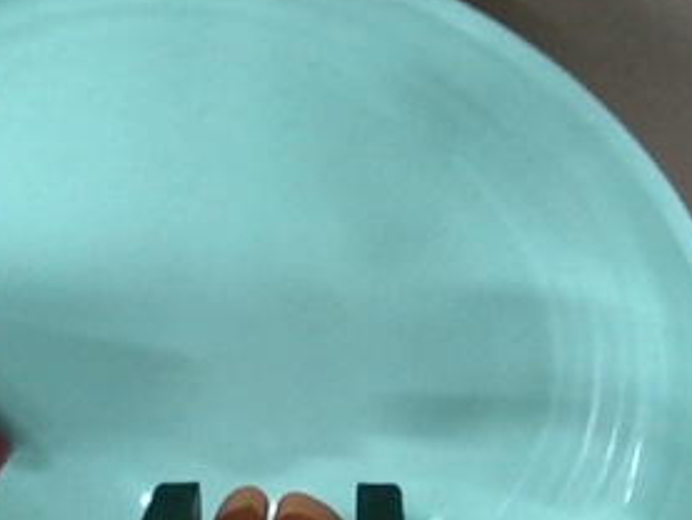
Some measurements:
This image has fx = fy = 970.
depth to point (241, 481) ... 20.8 cm
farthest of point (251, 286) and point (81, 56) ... point (251, 286)
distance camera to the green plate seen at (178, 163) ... 16.7 cm
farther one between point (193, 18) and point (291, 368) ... point (291, 368)
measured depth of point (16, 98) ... 16.0 cm
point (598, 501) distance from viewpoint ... 19.4 cm
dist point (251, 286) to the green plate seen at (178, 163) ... 2.8 cm
